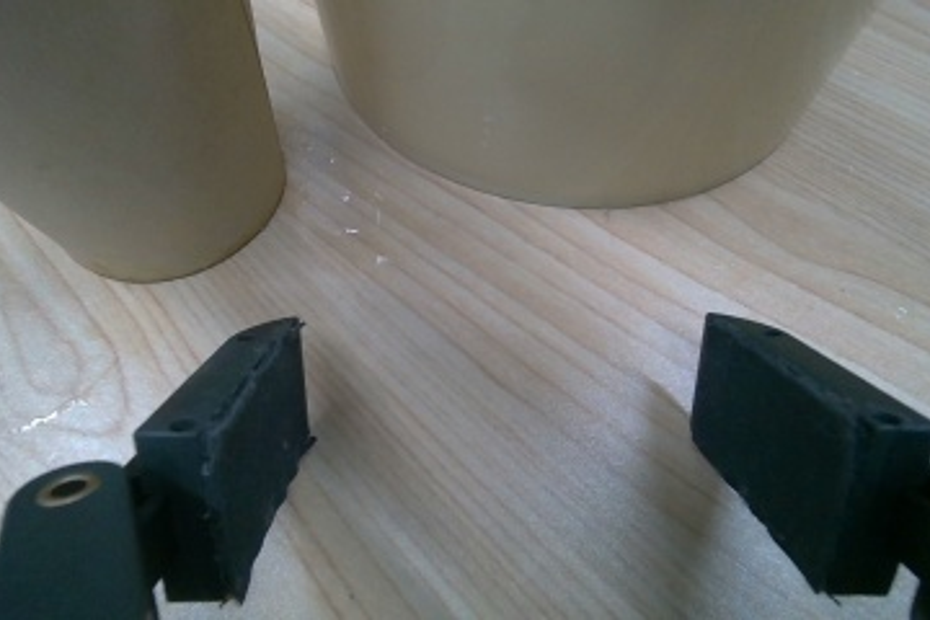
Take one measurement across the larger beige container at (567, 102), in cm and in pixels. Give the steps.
True size: about 10.3 cm
Edge pixels: (352, 103), (804, 103)
Size in the image = 804 - 352 = 452 px
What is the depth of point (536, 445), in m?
0.10
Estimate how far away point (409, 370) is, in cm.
11.0
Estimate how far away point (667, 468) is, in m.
0.10
